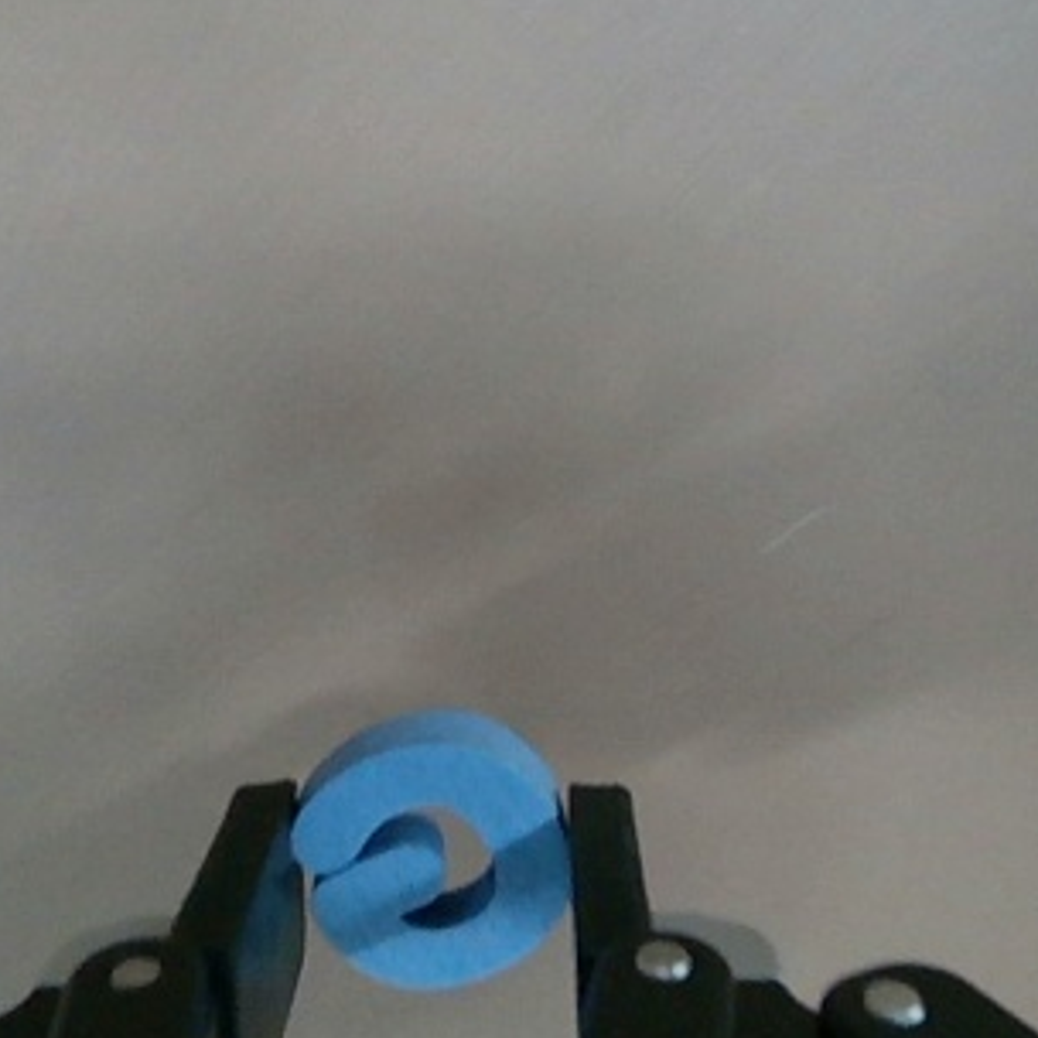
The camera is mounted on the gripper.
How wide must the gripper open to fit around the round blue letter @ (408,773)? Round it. 3 centimetres
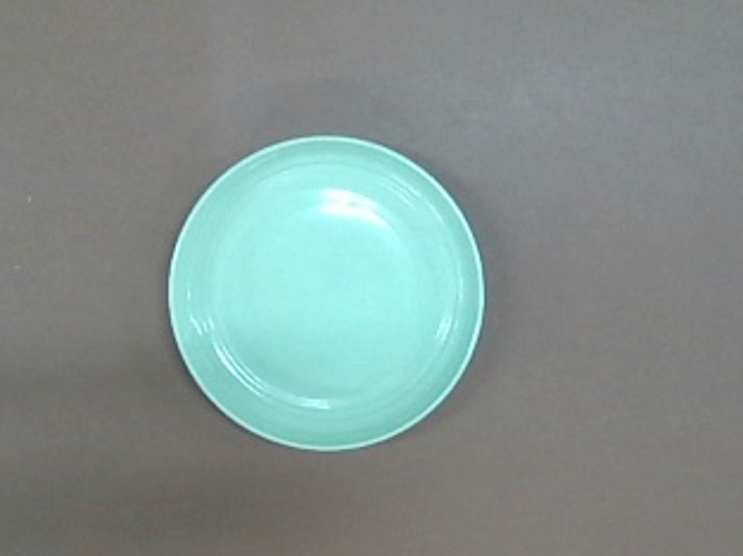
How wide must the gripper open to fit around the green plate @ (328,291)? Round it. 20 centimetres
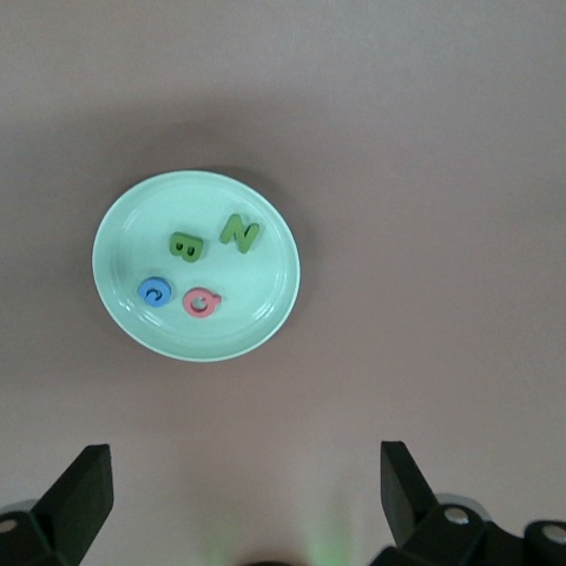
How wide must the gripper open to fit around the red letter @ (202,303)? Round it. 3 centimetres
